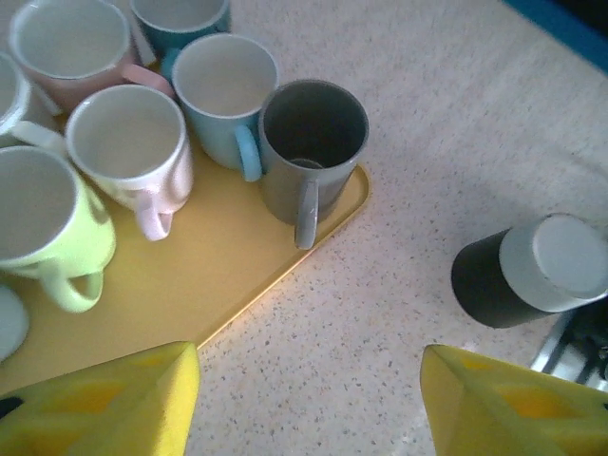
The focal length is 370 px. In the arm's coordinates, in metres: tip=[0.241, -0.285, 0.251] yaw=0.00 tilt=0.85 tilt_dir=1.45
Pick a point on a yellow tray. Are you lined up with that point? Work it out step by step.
Yellow tray: pixel (174, 289)
Where the gripper would land, going straight down: (272, 369)
Offset right in the picture ≈ -0.090 m
Offset up in the picture ≈ 0.066 m
Picture right, in the arm's axes = (cos(yaw), sin(yaw)) = (cos(0.00), sin(0.00)) = (1.000, 0.000)
Picture up, in the arm's axes = (-sin(yaw), cos(yaw)) = (0.000, 1.000)
Move = offset right × picture right + offset up × picture up = -0.090 × (1.000, 0.000) + 0.066 × (0.000, 1.000) = (-0.090, 0.066) m
Target = tip + move = (0.241, -0.285) + (-0.090, 0.066) = (0.151, -0.219) m
Length of the move = √((-0.090)² + 0.066²) = 0.112 m
Lined up (within 0.02 m)? 0.112 ≥ 0.02, so no
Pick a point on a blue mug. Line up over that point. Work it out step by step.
Blue mug: pixel (224, 75)
Where the gripper would land, going straight down: (272, 369)
Offset right in the picture ≈ -0.053 m
Offset up in the picture ≈ 0.225 m
Picture right, in the arm's axes = (cos(yaw), sin(yaw)) = (cos(0.00), sin(0.00)) = (1.000, 0.000)
Picture up, in the arm's axes = (-sin(yaw), cos(yaw)) = (0.000, 1.000)
Move = offset right × picture right + offset up × picture up = -0.053 × (1.000, 0.000) + 0.225 × (0.000, 1.000) = (-0.053, 0.225) m
Target = tip + move = (0.241, -0.285) + (-0.053, 0.225) = (0.188, -0.060) m
Length of the move = √((-0.053)² + 0.225²) = 0.231 m
Lined up already (within 0.02 m)? 0.231 ≥ 0.02, so no
